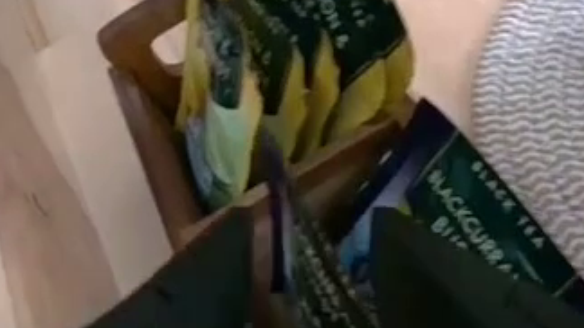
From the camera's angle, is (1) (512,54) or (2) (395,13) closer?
(2) (395,13)

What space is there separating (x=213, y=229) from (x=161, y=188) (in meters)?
0.09

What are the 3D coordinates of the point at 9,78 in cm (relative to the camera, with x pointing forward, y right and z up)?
(30.8, -15.4, 4.7)

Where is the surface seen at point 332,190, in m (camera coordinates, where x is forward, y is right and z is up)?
(0.164, 0.011, -0.007)

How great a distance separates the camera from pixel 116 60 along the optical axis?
19.6cm

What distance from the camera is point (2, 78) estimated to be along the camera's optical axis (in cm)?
31.0

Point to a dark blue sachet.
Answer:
[312, 289]

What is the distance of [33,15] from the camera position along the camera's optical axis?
0.33m

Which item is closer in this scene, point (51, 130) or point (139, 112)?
point (139, 112)

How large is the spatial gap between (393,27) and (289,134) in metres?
0.04

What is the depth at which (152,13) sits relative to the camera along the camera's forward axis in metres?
0.19

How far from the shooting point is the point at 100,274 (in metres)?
0.22

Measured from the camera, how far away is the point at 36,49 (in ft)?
1.03

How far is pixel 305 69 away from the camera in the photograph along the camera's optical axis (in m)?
0.15

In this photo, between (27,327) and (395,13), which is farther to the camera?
(27,327)

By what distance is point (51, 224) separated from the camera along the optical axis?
24.4 centimetres

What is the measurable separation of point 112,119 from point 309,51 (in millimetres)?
141
